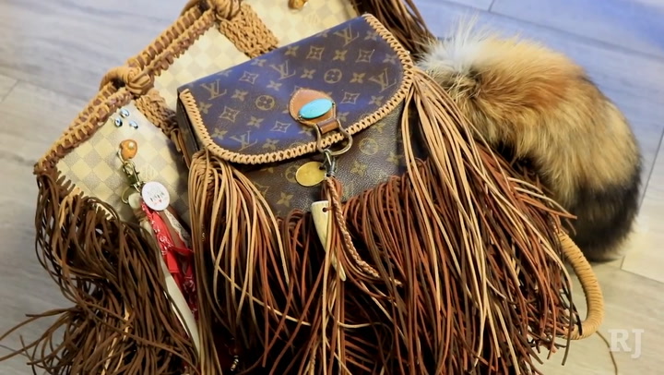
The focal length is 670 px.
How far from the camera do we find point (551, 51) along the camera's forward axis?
0.73 metres

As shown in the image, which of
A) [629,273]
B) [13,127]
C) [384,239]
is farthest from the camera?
[13,127]

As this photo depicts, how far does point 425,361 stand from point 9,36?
100 cm

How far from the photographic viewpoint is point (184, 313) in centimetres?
68

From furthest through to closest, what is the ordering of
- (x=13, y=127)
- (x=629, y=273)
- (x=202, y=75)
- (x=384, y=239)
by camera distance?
1. (x=13, y=127)
2. (x=629, y=273)
3. (x=202, y=75)
4. (x=384, y=239)

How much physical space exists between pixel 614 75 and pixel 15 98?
102cm

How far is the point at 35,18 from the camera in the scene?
1250 millimetres

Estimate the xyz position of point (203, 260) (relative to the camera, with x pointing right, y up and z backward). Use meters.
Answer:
(-0.12, -0.07, -0.64)

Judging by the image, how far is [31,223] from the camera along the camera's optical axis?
1012 millimetres

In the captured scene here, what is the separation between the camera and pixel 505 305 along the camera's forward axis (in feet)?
2.05

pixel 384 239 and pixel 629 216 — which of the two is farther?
pixel 629 216

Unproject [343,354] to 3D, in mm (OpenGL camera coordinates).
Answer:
(11, -155, -625)

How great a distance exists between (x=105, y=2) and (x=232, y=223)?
0.84 metres

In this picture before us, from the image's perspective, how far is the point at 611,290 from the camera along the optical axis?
0.92m

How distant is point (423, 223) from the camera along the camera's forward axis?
61 centimetres

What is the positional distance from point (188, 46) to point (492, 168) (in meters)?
0.36

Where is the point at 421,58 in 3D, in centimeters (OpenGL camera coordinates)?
(10, 15, -78)

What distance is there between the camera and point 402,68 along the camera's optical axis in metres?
0.69

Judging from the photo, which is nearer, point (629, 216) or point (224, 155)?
point (224, 155)

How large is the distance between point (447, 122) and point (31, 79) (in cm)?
81

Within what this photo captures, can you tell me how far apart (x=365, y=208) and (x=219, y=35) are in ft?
0.95

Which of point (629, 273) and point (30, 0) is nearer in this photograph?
point (629, 273)

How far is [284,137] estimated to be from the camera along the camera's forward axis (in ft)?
2.12
